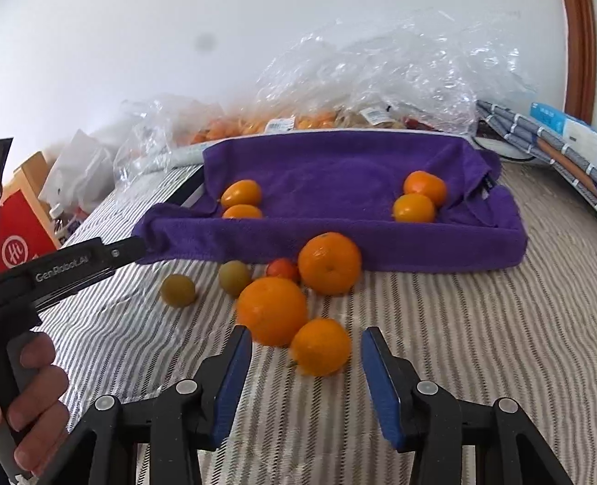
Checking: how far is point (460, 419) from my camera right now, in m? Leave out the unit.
0.056
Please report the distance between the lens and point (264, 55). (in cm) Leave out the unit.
45.0
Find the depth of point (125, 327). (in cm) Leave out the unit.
19.6
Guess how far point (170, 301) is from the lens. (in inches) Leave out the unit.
7.7
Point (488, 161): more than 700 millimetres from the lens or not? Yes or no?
no
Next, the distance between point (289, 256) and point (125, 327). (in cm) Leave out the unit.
15.1
